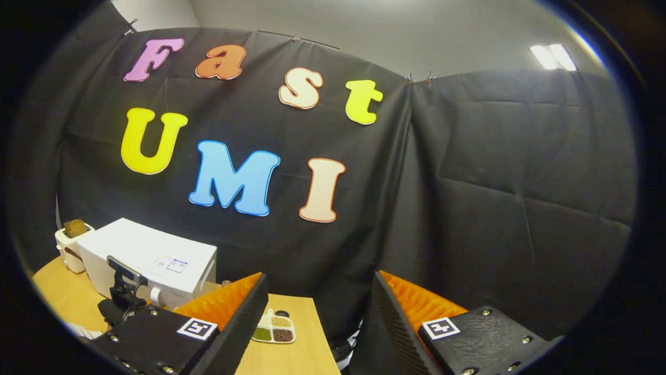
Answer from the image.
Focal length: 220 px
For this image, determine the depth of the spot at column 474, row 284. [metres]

Roughly 0.517 metres.

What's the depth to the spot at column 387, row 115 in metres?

Roughly 0.980 metres.

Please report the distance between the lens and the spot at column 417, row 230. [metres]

Roughly 0.782 metres.

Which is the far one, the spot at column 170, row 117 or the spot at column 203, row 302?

The spot at column 170, row 117.

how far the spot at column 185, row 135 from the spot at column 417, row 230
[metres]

Roughly 1.013 metres.

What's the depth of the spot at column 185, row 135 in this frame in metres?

Roughly 0.652 metres.

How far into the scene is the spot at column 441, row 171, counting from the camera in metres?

Roughly 0.782 metres.

